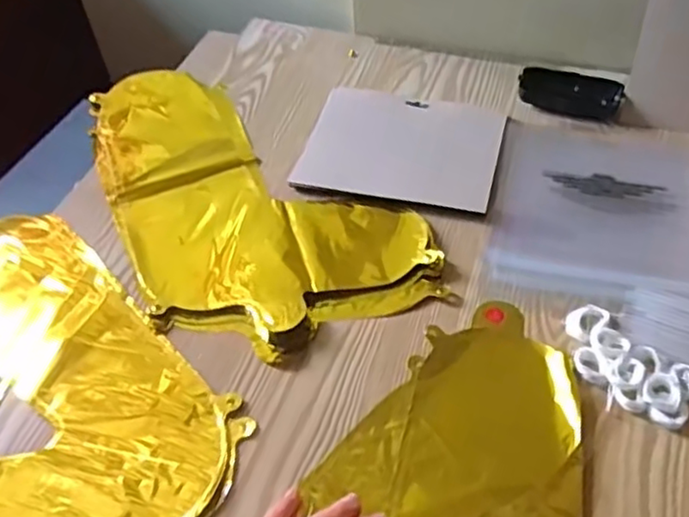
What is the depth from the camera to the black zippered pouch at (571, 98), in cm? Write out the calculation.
Edge pixels: (518, 84), (620, 104)
Physical size across the view ≈ 11.7 cm
Size in the image = √((620 − 518)² + (104 − 84)²) = 104 px
Focal length ≈ 670 px
Depth = focal length × physical size ÷ size in the image = 670 × 11.7 ÷ 104 = 75.4 cm
